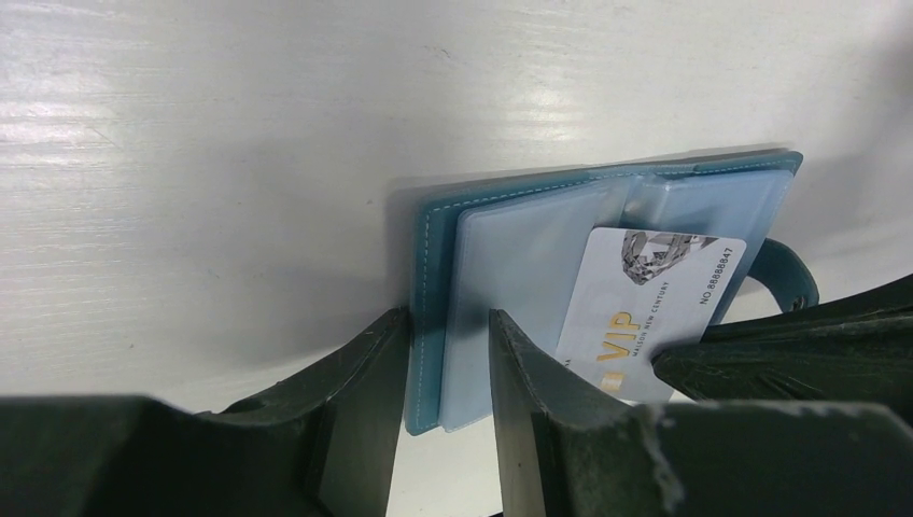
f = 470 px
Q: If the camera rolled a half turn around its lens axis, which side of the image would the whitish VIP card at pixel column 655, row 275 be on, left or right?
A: Left
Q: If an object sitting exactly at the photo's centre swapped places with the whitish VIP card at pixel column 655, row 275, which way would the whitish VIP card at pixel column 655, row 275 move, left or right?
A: Left
